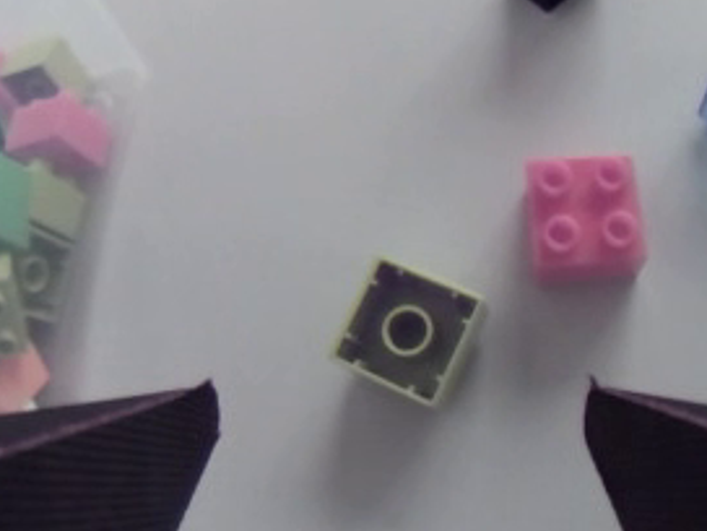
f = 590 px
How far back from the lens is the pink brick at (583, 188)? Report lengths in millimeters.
157

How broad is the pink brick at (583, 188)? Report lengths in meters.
0.031

